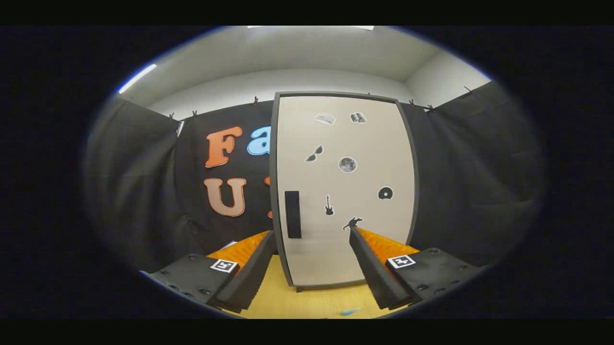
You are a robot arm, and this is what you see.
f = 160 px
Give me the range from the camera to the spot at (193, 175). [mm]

About 907 millimeters from the camera.

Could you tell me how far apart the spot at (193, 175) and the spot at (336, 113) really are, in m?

About 1.075 meters apart.

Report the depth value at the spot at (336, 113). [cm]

That's 37.0 centimeters.

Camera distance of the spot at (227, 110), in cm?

The depth is 99.5 centimeters.

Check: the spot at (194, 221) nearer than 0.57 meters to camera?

nope

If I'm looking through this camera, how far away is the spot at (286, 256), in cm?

Around 36.7 centimeters.

